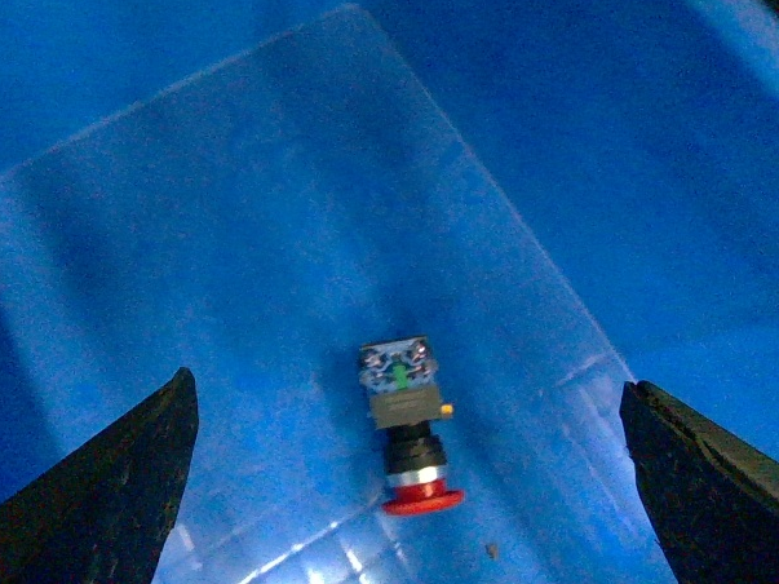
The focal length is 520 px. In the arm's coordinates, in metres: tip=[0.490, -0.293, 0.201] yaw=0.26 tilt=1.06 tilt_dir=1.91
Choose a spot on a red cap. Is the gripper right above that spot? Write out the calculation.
Red cap: at (424, 499)
Spot straight below the gripper: (426, 497)
Offset right in the image ≈ 0.000 m
Offset up in the image ≈ -0.001 m
Image right, in the arm's axes = (cos(yaw), sin(yaw)) = (cos(0.26), sin(0.26)) = (0.966, 0.257)
Image up, in the arm's axes = (-sin(yaw), cos(yaw)) = (-0.257, 0.966)
Move = offset right × image right + offset up × image up = 0.000 × (0.966, 0.257) + (-0.001) × (-0.257, 0.966) = (0.000, -0.001) m
Target = tip + move = (0.490, -0.293) + (0.000, -0.001) = (0.490, -0.294) m
Distance to move = √(0.000² + (-0.001)²) = 0.001 m
Lined up (within 0.02 m)? 0.001 < 0.02, so yes
